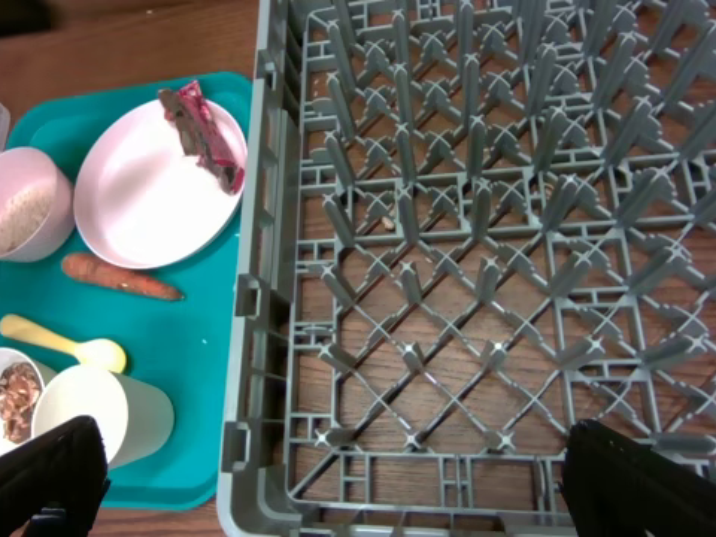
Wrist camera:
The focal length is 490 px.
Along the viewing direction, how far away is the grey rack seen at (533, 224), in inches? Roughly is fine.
15 inches
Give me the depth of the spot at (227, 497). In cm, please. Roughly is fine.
28 centimeters
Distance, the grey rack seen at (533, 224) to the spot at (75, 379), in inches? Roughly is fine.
14 inches
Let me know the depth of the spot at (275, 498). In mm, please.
324 millimeters
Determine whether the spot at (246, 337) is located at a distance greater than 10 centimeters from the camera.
Yes
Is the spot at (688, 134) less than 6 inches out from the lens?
No
